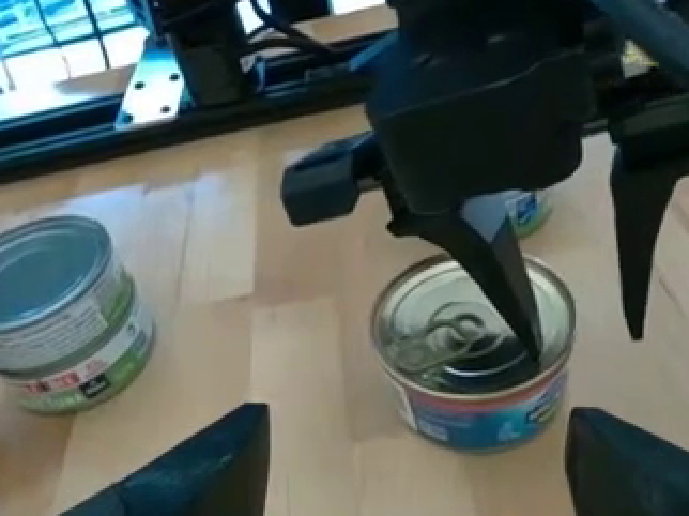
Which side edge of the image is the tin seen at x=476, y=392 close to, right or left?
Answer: right
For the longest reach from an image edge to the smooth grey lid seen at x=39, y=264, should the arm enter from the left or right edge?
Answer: right
